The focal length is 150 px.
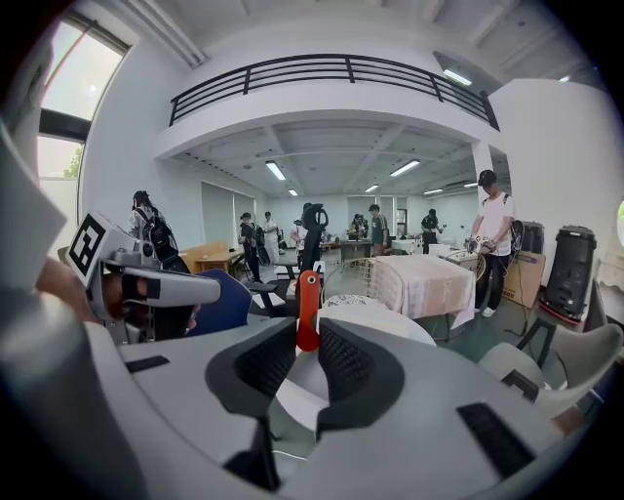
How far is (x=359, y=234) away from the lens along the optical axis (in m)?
4.15

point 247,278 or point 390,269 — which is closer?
point 390,269

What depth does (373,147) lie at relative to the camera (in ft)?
8.67

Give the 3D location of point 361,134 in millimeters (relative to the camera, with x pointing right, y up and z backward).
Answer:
(923, 2078, -2243)

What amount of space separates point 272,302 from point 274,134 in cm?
240.8

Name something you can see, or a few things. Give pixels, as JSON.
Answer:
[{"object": "orange utility knife", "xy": [308, 306]}]

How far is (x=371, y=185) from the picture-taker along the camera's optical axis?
471.2 cm

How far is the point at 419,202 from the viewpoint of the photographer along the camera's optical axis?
465.4cm

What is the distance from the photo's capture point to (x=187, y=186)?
7.879 ft

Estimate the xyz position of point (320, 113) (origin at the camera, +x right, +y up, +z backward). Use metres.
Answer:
(0.112, 1.617, -1.421)

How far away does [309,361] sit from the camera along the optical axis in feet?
1.09

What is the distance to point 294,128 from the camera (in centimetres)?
205.9

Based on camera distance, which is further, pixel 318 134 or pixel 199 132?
pixel 318 134

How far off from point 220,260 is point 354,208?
14.151ft

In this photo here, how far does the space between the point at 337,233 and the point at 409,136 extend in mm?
3514

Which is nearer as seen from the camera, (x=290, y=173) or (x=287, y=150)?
(x=287, y=150)

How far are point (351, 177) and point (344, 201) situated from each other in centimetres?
84.8

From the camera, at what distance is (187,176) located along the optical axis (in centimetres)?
235.7
